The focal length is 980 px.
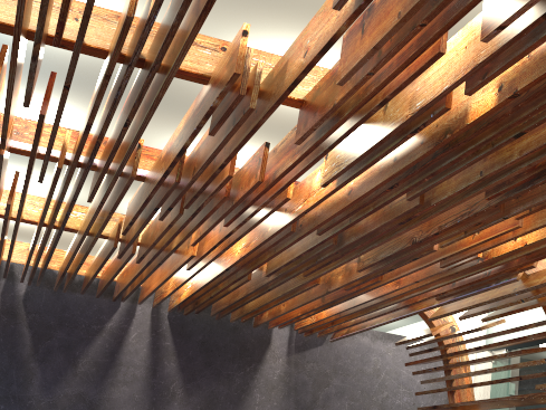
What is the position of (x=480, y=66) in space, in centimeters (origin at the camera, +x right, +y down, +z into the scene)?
(69, -46, 318)

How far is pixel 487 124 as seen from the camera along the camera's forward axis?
12.0 ft

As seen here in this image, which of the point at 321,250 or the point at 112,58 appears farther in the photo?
the point at 321,250

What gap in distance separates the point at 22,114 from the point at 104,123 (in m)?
2.22

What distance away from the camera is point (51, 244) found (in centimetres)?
721

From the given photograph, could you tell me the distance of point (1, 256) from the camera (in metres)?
7.81

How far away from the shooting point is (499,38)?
304cm

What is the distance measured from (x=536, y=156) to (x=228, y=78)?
1.31 m

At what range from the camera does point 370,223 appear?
212 inches

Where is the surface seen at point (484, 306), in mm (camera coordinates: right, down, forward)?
(1435, 690, 6676)

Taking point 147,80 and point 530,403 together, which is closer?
point 147,80

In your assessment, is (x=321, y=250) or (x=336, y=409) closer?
(x=321, y=250)

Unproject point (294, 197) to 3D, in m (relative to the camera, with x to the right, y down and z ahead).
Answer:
(0.12, -0.05, 5.41)

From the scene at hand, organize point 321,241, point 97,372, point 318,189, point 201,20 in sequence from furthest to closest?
point 97,372 → point 321,241 → point 318,189 → point 201,20

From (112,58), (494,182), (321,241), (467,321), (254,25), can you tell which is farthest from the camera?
(467,321)

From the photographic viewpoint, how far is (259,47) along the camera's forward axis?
485 cm

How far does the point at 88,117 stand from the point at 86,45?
1.30 ft

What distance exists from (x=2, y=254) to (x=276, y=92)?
4.83 m

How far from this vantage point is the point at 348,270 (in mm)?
6689

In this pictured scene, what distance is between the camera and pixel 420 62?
329cm

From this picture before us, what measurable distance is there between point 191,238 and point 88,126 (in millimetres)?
2434

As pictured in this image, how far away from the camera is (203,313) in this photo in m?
8.93

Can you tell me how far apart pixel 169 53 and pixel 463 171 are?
1494 millimetres
